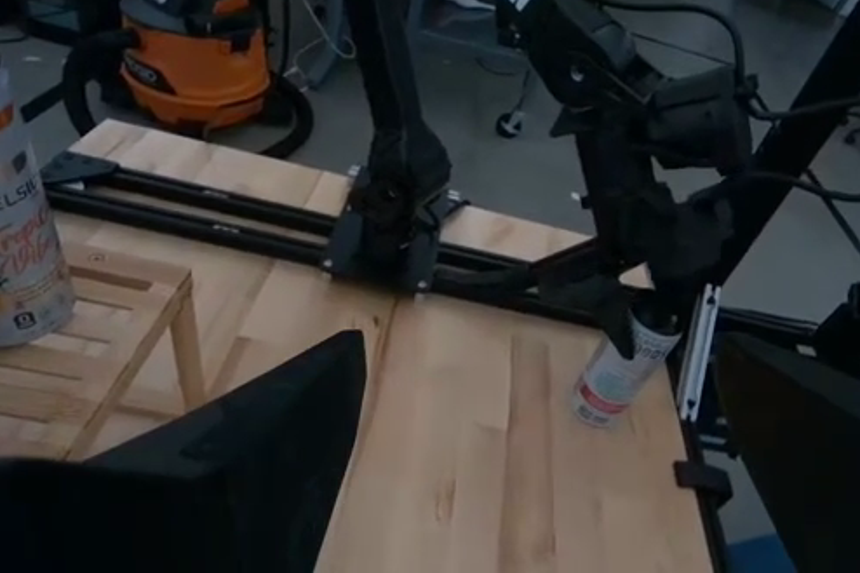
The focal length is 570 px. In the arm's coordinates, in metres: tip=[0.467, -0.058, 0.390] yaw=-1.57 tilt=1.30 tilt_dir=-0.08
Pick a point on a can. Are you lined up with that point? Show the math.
Can: pixel (7, 300)
Going straight down, the gripper lands: below the image
Gap right in the image ≈ -0.226 m
Gap up in the image ≈ 0.142 m
Image right, in the arm's axes = (cos(yaw), sin(yaw)) = (cos(-1.57), sin(-1.57)) = (0.001, -1.000)
Image up, in the arm's axes = (-sin(yaw), cos(yaw)) = (1.000, 0.001)
Move = gap right × image right + gap up × image up = -0.226 × (0.001, -1.000) + 0.142 × (1.000, 0.001) = (0.142, 0.226) m
New position = tip + move = (0.467, -0.058) + (0.142, 0.226) = (0.609, 0.168) m
Length of the move = √(0.142² + 0.226²) = 0.267 m
Lined up (within 0.02 m)? 0.267 ≥ 0.02, so no
